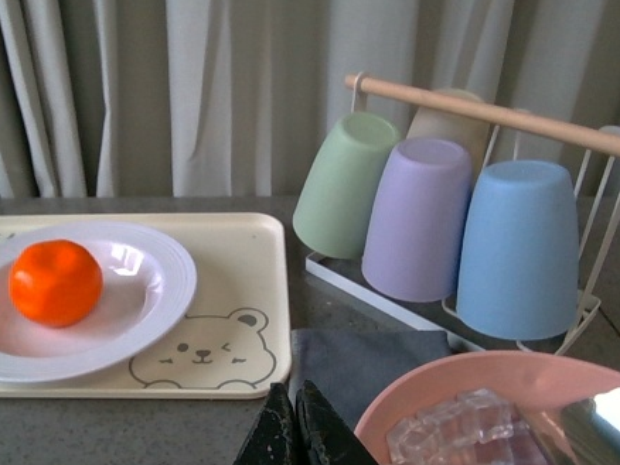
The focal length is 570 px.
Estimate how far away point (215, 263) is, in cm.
56.9
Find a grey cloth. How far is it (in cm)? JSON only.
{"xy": [350, 365], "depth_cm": 42.4}
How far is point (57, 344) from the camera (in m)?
0.467
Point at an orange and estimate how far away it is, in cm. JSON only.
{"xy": [54, 276], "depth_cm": 45.7}
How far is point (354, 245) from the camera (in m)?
0.470
